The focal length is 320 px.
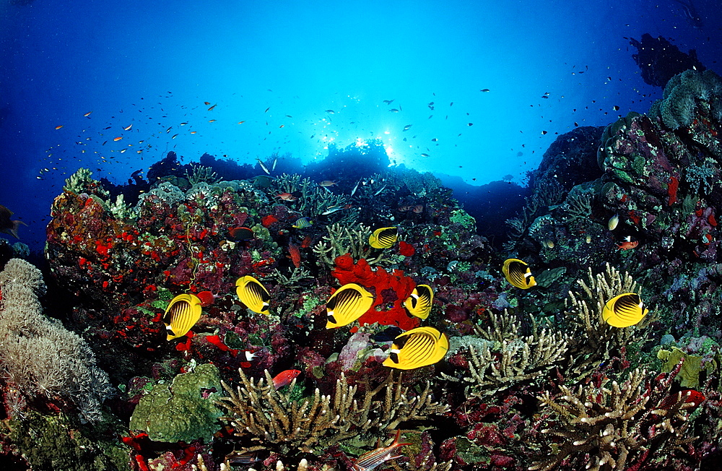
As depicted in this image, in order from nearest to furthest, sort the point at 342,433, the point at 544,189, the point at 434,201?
the point at 342,433 → the point at 434,201 → the point at 544,189

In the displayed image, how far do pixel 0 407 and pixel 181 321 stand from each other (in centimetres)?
135

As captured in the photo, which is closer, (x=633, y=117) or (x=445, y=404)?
(x=445, y=404)

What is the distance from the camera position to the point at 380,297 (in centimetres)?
395

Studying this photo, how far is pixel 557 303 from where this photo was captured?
5.45 m

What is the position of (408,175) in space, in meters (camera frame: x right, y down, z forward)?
(2.46, -3.14, 16.66)

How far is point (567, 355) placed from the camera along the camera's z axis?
11.2ft

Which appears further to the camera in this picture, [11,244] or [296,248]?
[11,244]

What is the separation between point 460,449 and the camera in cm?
279

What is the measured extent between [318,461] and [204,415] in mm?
1256

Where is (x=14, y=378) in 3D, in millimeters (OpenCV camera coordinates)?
(-3080, 1275, 2848)

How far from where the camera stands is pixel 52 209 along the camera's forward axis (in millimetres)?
4578

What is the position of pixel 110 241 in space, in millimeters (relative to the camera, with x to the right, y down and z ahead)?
(-3503, 86, 4469)

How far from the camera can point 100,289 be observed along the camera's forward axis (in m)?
4.59

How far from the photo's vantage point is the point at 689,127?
6949mm

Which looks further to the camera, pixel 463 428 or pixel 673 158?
pixel 673 158

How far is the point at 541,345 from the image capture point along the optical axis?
289cm

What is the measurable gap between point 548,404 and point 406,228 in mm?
6160

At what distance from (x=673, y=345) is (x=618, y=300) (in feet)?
4.21

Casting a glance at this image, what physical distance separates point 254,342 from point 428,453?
224 centimetres

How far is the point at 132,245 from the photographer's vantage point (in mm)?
4555

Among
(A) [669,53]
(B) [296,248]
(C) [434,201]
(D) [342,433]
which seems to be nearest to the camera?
(D) [342,433]

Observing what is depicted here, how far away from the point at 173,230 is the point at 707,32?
3813 centimetres
